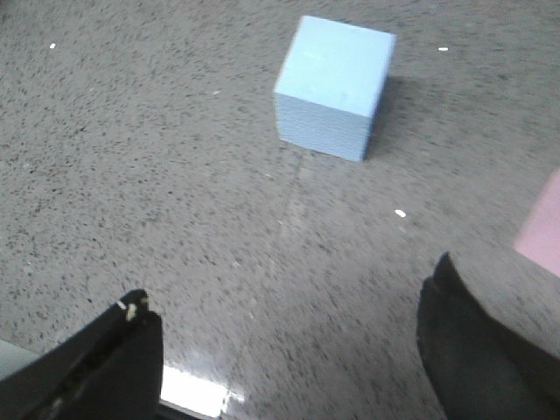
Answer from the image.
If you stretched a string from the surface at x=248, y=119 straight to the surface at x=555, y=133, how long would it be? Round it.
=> About 0.21 meters
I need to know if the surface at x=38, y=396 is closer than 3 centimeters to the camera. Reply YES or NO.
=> NO
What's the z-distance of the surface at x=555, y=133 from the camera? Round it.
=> About 0.30 meters
